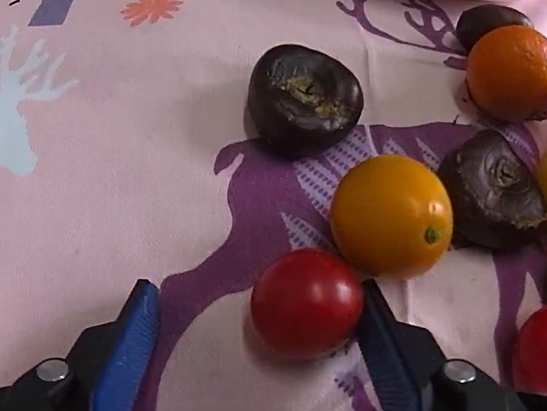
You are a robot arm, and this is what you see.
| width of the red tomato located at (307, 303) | 30 mm |
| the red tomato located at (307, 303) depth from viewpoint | 101 mm |
